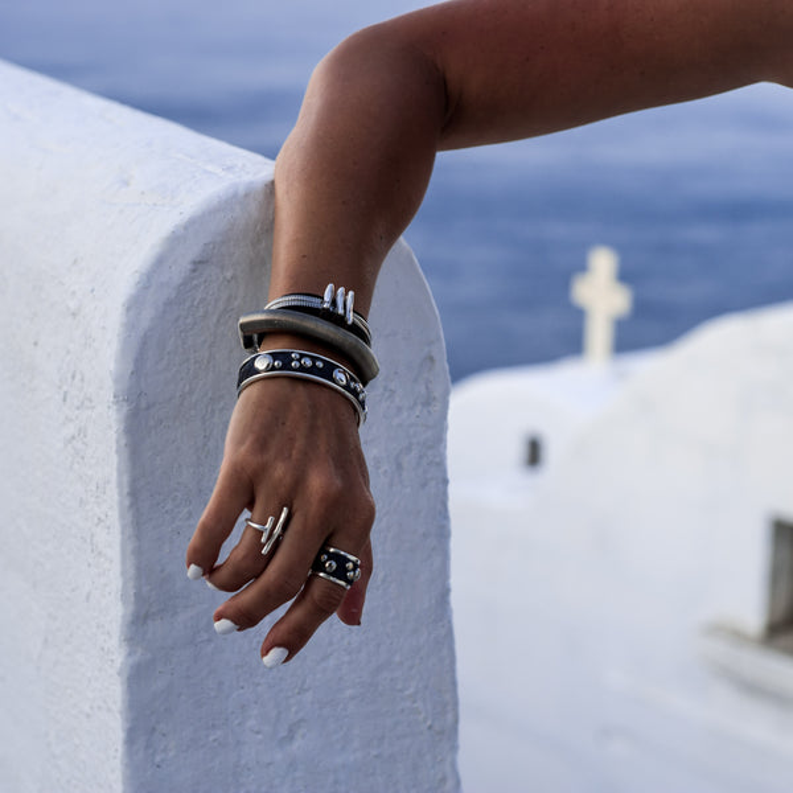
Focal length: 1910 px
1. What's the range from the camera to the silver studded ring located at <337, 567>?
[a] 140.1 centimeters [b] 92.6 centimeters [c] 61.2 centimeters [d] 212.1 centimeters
[b]
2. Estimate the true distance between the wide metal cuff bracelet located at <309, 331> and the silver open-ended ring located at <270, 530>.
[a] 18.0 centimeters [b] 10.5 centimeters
[b]
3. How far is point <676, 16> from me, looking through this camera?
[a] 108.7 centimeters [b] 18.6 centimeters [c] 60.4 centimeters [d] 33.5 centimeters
[a]
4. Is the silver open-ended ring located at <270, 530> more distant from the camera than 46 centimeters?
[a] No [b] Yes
[b]
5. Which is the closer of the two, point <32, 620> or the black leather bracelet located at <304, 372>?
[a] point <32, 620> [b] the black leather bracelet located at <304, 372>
[b]
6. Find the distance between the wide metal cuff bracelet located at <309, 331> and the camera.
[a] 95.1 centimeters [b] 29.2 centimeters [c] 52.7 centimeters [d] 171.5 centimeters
[a]
